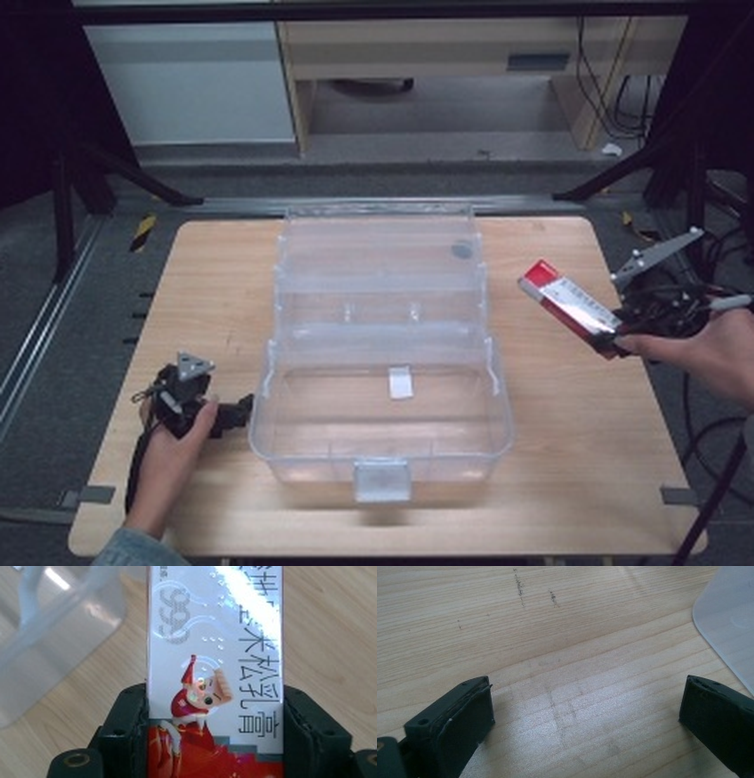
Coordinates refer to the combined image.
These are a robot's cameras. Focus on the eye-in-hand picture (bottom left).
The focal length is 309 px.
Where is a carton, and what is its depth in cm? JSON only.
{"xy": [215, 659], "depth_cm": 9.4}
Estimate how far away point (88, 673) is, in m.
0.280
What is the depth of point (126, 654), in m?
0.286
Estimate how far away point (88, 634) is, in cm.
28.7
